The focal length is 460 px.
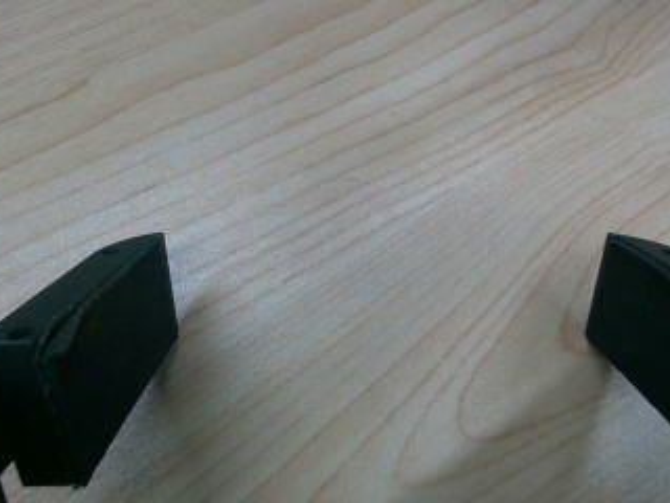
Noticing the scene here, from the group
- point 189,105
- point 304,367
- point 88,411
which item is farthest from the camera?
point 189,105

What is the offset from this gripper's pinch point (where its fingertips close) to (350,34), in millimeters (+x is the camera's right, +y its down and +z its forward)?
(-9, -56, 1)

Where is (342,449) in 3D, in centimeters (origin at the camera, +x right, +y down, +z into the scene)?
(0.1, 3.1, 7.2)

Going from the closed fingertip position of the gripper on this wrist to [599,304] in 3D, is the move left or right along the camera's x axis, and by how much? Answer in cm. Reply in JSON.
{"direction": "right", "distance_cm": 2.9}

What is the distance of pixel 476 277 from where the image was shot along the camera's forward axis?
0.276ft

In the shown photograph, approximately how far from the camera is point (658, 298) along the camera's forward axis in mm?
59

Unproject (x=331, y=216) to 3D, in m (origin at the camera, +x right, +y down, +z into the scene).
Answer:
(-0.001, -0.007, 0.090)

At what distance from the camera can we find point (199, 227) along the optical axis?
0.294ft

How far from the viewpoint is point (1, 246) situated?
0.289 ft

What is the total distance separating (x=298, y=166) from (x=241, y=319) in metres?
0.034

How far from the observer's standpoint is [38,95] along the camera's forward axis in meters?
0.105

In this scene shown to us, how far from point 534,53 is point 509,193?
0.042 metres

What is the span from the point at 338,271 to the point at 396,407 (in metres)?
0.026

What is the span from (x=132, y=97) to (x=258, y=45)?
1.27 inches

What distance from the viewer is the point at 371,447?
0.236 feet

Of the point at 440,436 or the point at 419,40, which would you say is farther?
the point at 419,40

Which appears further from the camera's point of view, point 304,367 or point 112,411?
point 304,367

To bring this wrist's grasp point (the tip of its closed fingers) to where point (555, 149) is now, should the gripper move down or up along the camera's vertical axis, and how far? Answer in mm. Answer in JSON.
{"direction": "up", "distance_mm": 24}

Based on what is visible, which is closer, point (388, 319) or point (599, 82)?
point (388, 319)

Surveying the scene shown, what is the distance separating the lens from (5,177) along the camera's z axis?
95 mm

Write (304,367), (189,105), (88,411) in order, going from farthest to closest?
(189,105)
(304,367)
(88,411)

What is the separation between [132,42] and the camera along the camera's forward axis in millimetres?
112

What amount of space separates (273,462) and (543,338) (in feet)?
0.165

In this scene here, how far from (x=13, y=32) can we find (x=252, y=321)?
0.099m

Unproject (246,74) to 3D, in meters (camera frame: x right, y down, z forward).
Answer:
(-0.021, -0.042, 0.107)

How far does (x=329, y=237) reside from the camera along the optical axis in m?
0.088

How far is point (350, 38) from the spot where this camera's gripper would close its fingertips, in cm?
5.5
